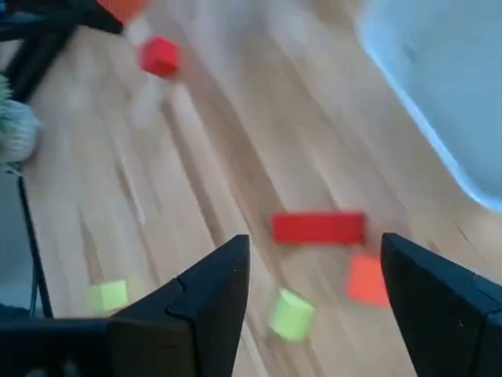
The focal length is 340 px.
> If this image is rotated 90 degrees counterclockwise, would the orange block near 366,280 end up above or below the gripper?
Above
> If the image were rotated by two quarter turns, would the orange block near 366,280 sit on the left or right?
Left
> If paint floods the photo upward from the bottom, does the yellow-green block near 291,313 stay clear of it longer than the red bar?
No
